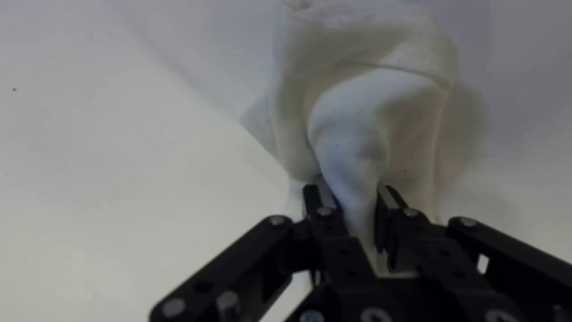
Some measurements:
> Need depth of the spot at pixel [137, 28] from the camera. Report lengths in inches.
7.2
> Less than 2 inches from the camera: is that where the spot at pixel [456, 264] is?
No
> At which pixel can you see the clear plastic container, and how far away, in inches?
Can't see any clear plastic container
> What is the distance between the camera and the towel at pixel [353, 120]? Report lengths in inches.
5.8
